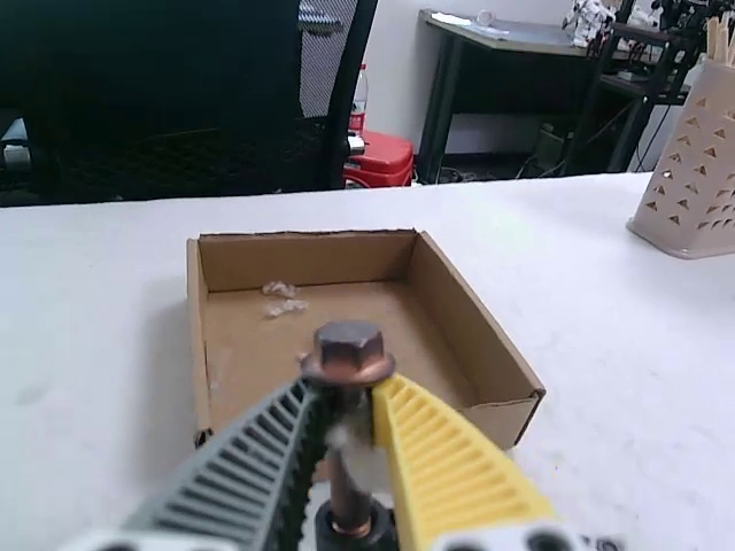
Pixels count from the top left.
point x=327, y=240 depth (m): 0.35
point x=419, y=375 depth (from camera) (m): 0.31
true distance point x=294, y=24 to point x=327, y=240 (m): 0.48
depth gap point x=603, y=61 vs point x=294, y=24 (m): 1.08
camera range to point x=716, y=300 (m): 0.42
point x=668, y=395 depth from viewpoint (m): 0.32
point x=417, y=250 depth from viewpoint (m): 0.37
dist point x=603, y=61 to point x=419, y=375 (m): 1.85
